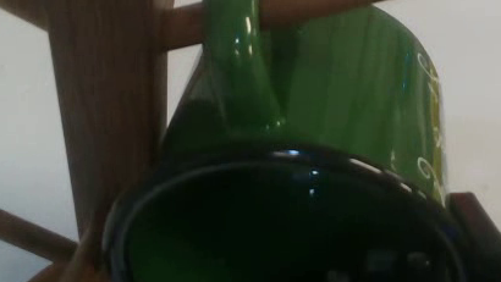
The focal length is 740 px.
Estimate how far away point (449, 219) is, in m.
0.157
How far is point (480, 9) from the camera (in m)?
0.620
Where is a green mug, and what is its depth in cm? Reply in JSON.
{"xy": [302, 164], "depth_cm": 14.7}
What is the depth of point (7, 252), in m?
0.413
